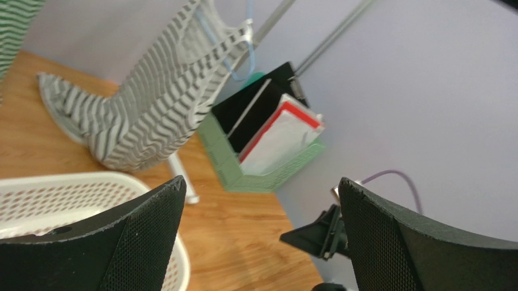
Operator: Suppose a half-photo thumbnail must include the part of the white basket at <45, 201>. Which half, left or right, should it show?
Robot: left
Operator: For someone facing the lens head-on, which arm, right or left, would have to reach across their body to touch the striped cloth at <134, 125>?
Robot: left
